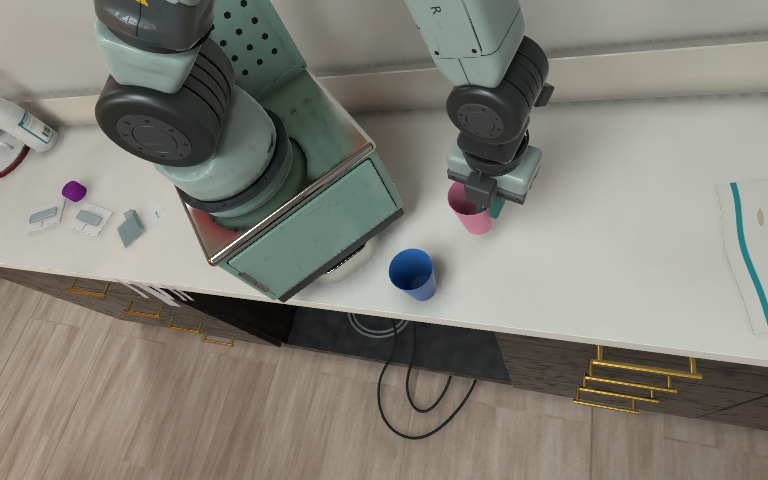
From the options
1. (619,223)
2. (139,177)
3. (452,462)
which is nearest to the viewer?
(619,223)

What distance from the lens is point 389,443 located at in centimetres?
144.4

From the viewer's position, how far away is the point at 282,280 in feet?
2.16

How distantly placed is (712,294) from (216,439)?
1.61 m

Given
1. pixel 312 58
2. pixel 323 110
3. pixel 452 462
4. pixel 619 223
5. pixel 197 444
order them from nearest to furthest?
pixel 323 110 → pixel 619 223 → pixel 312 58 → pixel 452 462 → pixel 197 444

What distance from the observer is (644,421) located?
126.4 cm

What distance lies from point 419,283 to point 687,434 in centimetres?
103.3

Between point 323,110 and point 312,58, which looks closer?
point 323,110

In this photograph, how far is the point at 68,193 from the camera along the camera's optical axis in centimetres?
105.8

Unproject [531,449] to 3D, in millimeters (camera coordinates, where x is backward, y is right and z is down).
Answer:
(-1317, 435, 618)

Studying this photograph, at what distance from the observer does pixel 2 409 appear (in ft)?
6.56

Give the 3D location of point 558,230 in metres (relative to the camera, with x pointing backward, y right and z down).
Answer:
(-0.686, 0.268, -0.015)

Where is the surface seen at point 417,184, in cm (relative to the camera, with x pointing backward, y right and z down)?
(-80.3, 6.0, -10.0)

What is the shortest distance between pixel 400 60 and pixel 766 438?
133.6 centimetres

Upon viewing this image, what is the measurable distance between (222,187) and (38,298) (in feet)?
7.69

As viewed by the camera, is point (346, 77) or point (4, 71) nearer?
point (346, 77)

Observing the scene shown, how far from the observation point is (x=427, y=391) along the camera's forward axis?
58.22 inches

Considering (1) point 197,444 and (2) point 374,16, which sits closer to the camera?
(2) point 374,16

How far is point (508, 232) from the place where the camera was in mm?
710

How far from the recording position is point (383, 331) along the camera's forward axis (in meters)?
1.53

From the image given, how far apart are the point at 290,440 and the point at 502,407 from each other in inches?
28.74

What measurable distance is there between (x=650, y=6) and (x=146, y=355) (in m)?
2.04

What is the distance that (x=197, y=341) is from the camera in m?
1.84
